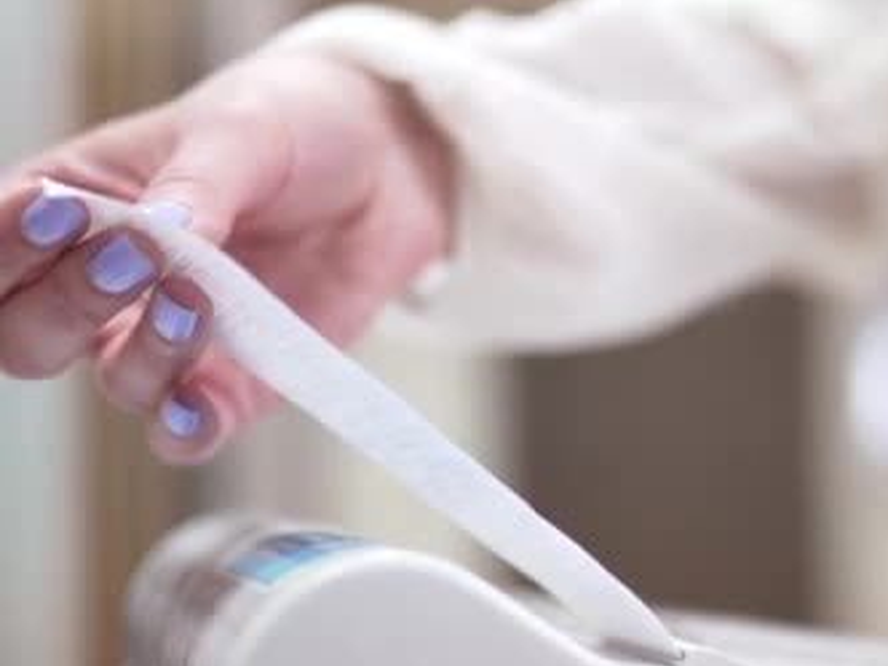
Question: Give an estimate of the overall length of the white receipt paper at (386, 431).
Answer: Looks like 15.0 cm.

Question: Please tell me the depth of the white receipt paper at (386, 431) as seen from the camera.
Answer: Around 48.9 cm.

